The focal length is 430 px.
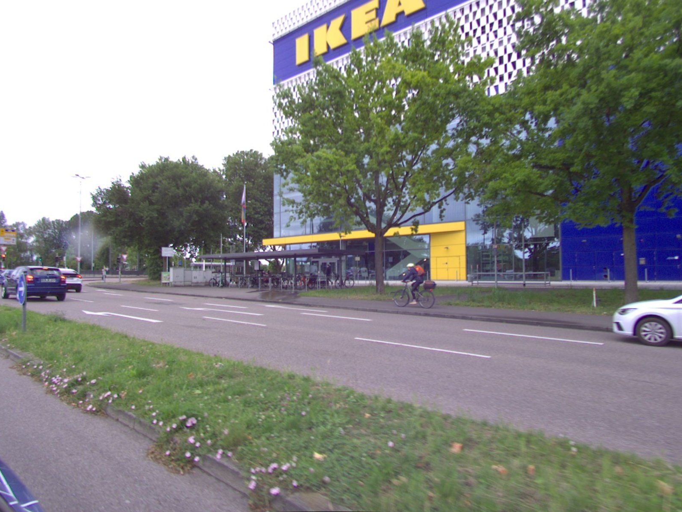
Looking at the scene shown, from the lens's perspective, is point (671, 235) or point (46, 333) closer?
point (46, 333)

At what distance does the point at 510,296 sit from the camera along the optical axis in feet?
65.4

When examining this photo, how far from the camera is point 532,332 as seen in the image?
10.9 m

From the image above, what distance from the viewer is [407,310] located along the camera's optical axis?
1722cm

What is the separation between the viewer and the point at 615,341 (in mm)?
9418

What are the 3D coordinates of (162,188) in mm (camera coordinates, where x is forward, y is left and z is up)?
(35550, 15071, 5499)

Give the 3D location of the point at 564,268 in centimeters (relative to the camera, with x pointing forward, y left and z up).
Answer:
(3215, -1671, -90)

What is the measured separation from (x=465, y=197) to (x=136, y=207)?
88.0 feet

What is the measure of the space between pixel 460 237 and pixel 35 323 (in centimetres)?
3317

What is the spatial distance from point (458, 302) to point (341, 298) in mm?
6595

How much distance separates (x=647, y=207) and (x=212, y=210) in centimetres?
3018

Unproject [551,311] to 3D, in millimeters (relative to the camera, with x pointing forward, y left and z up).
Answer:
(15969, -7812, -2008)

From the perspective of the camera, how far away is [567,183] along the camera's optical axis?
51.8 ft

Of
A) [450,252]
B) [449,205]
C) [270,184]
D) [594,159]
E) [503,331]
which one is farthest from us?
[270,184]

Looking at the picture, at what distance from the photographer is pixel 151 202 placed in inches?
1466

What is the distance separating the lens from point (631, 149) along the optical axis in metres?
14.4

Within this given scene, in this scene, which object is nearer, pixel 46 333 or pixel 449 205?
pixel 46 333

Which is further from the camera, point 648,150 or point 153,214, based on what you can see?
point 153,214

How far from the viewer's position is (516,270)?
113 feet

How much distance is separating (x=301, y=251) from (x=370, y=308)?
10.2 metres

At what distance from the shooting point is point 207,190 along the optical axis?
1476 inches

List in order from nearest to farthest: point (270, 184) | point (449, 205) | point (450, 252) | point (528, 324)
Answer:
point (528, 324), point (449, 205), point (450, 252), point (270, 184)

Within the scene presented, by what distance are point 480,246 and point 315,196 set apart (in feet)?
66.6
